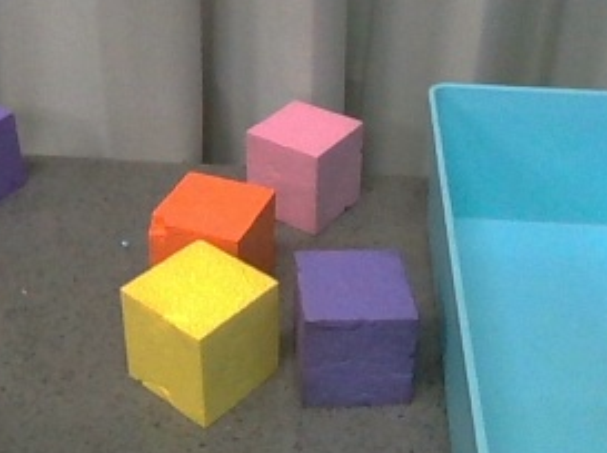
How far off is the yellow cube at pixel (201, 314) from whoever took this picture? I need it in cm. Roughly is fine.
44
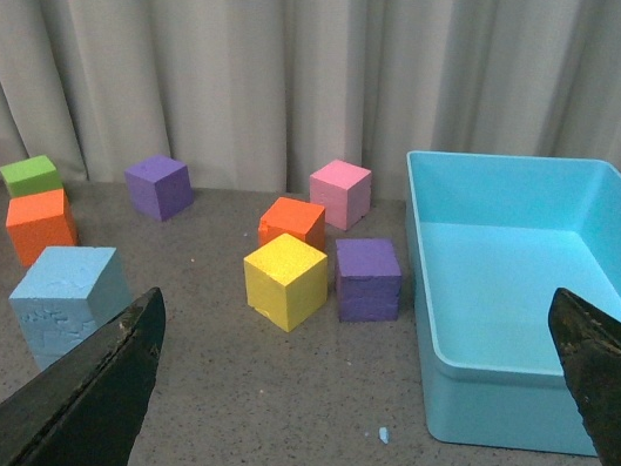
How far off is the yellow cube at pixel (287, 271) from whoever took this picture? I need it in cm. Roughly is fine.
44
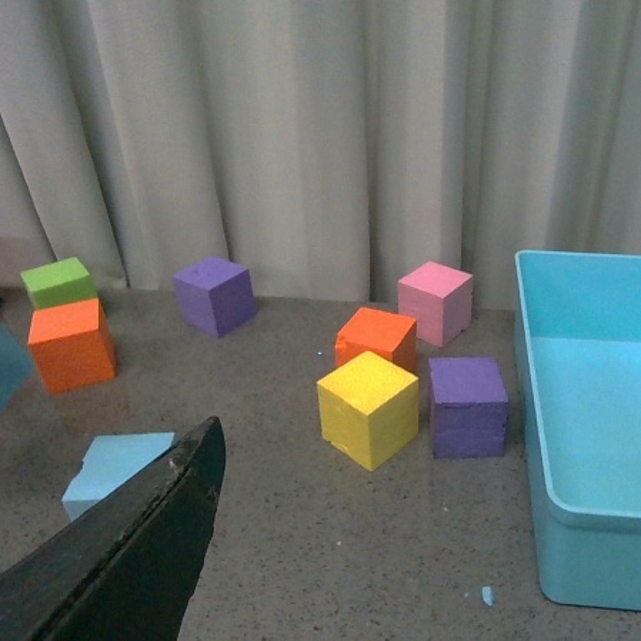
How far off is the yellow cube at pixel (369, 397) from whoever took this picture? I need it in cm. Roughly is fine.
44
